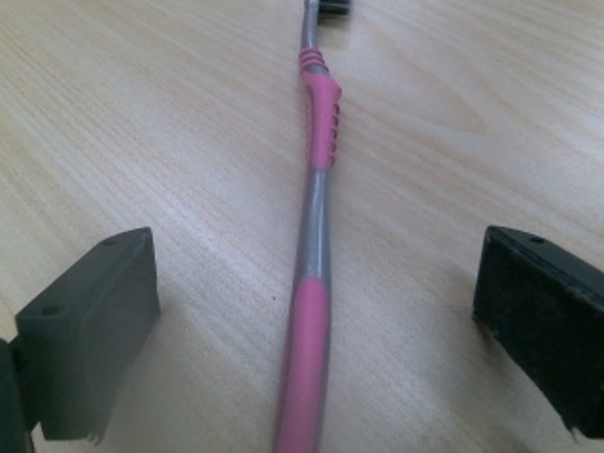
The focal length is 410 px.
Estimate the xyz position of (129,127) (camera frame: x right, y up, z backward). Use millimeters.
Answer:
(-55, 32, -129)

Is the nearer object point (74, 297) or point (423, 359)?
point (74, 297)

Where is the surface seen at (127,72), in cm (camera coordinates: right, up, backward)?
(-6.2, 5.4, -14.1)

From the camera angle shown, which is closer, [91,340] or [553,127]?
[91,340]

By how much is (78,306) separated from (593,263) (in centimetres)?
12.4

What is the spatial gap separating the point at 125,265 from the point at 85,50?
11.4 centimetres

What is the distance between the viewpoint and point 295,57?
147 millimetres

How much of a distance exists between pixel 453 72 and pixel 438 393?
10.8 centimetres

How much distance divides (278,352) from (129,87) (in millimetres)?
102

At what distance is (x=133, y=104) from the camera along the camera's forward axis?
0.13 m

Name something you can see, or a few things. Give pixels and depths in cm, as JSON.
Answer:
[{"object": "toothbrush", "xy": [314, 255], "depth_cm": 10.5}]

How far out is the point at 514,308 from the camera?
0.08m

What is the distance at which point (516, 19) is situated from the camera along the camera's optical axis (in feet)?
0.53

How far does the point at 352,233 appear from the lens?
0.11 m

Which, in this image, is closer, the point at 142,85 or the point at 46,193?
the point at 46,193

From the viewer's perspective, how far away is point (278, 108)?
0.442ft

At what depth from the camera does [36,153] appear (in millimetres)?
122

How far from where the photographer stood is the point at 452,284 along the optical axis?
0.355ft
